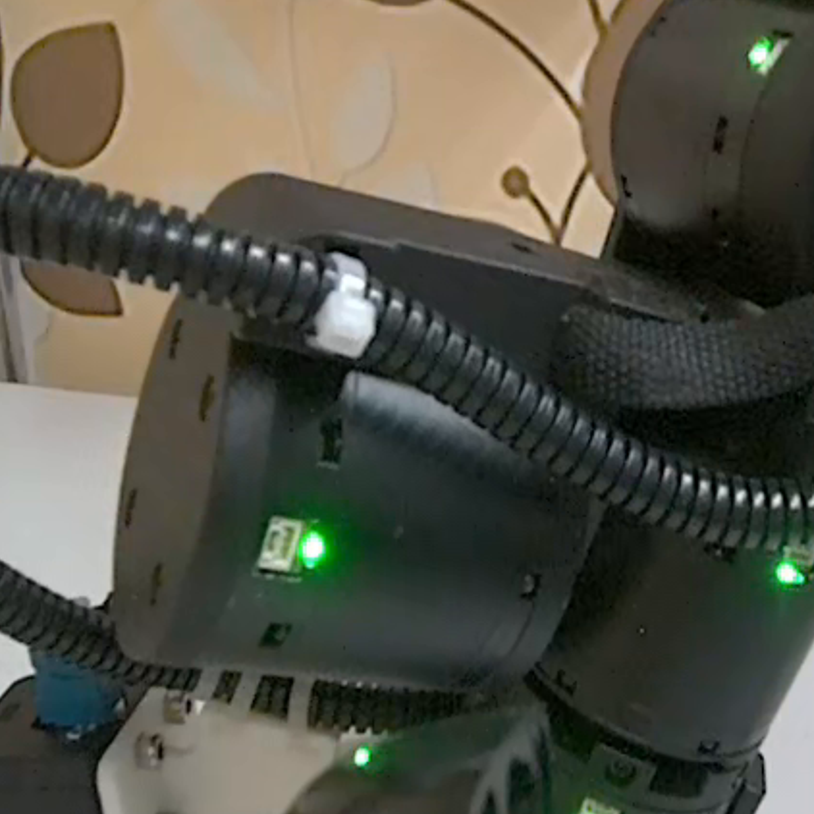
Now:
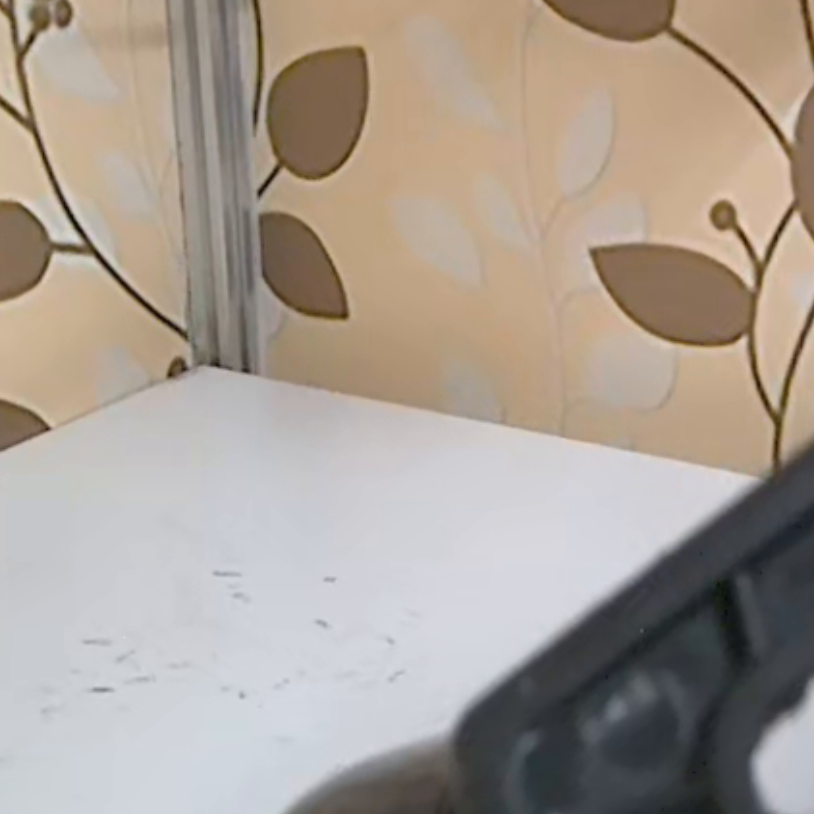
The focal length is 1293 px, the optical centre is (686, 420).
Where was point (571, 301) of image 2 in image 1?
hidden
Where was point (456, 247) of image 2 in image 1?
hidden
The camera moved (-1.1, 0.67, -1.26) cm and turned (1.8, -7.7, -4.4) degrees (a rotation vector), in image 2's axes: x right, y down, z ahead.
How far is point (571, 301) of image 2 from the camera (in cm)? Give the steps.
Same point in image 1: hidden, so can't triangulate
Estimated depth ~ 82.9 cm
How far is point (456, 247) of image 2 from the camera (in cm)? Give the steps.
Same point in image 1: hidden, so can't triangulate
Estimated depth ~ 84.9 cm
